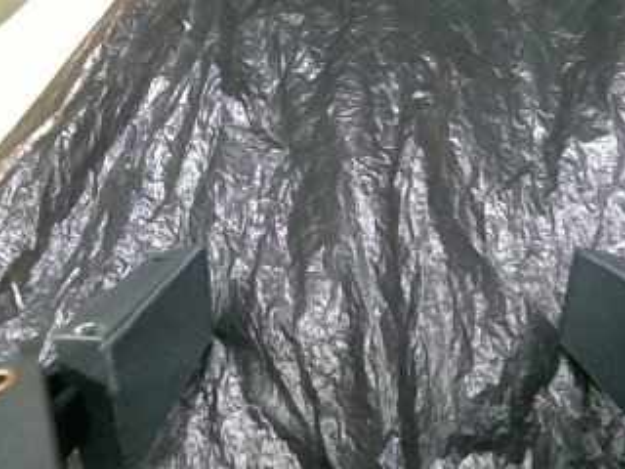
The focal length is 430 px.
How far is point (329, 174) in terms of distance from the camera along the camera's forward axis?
14.1 cm

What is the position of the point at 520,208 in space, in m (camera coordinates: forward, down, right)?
(0.129, -0.008, 0.066)

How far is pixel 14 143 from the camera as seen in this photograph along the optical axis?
0.501ft

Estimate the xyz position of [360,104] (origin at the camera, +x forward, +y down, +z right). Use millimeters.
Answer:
(156, -48, 18)

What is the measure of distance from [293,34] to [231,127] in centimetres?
5.4

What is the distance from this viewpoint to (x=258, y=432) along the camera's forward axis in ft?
0.357

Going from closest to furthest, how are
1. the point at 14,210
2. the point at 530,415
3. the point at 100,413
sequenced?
the point at 100,413 → the point at 530,415 → the point at 14,210

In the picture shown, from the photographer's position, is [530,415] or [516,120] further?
[516,120]

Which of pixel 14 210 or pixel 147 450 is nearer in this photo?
pixel 147 450

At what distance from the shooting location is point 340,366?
0.114m

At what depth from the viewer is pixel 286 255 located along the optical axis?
0.130 metres

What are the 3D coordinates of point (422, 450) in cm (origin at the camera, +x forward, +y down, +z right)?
(10.2, 5.3, 2.7)

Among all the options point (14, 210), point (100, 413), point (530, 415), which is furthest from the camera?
point (14, 210)

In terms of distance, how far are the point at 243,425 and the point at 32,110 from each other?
0.438ft

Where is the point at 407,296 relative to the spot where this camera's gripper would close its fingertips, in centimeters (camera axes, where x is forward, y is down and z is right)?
(0.8, 1.1, 1.0)

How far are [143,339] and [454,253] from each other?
3.49 inches

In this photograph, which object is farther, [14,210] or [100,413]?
[14,210]

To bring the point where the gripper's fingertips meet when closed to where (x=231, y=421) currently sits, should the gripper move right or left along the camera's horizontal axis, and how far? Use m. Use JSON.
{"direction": "left", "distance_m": 0.038}

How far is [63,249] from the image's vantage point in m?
0.138

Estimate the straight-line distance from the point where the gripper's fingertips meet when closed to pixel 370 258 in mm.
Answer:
14

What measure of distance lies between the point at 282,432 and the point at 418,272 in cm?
5.7

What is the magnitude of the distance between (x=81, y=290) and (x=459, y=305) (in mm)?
103

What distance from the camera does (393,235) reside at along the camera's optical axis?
128 millimetres

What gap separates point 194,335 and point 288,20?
0.146m

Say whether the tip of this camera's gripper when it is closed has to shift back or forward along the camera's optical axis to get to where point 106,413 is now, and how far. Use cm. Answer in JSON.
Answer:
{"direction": "back", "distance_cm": 4.8}

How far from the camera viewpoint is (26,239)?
0.139m

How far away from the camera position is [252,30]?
179 millimetres
